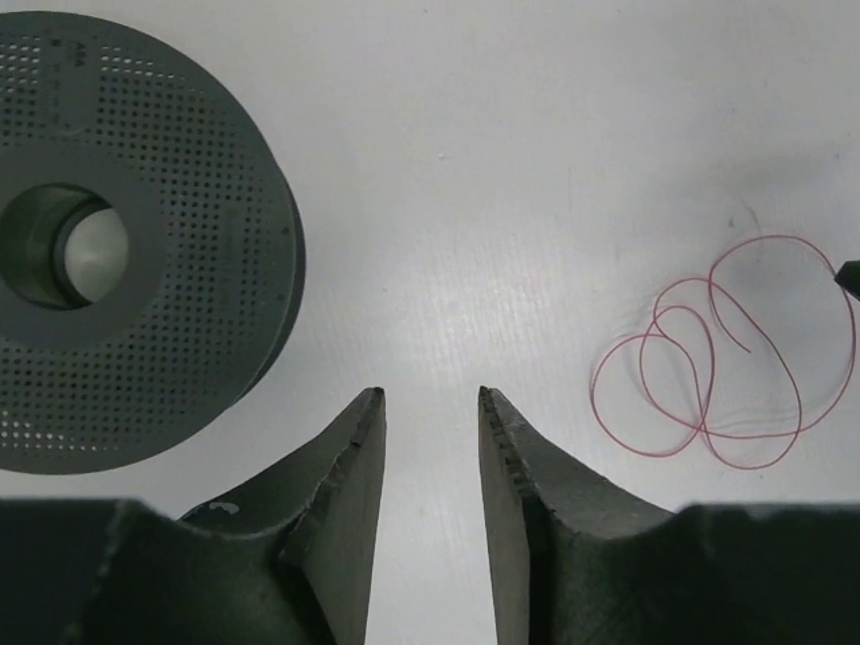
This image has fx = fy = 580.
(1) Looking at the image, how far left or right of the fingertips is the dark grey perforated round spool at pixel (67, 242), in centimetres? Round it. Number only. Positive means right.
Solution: -20
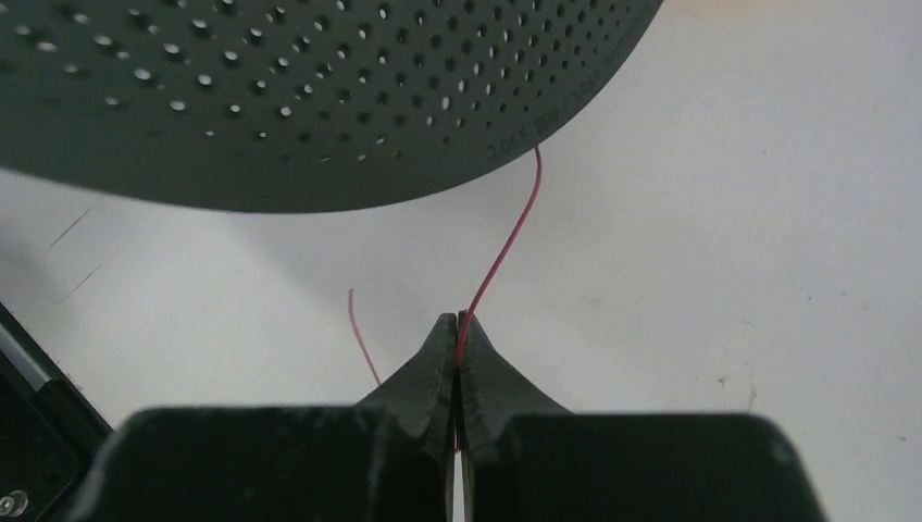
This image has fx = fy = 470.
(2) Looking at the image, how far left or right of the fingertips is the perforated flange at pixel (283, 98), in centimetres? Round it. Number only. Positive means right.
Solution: -5
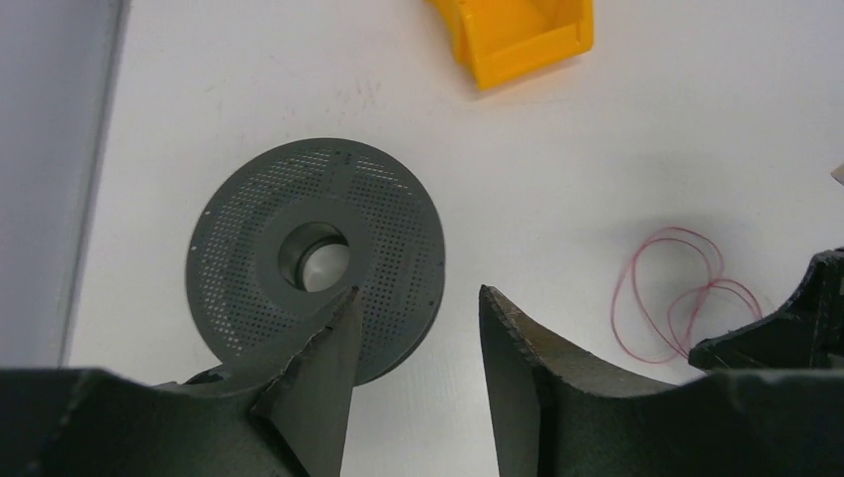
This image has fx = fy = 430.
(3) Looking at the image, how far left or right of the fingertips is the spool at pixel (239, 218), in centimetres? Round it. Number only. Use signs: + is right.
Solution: -15
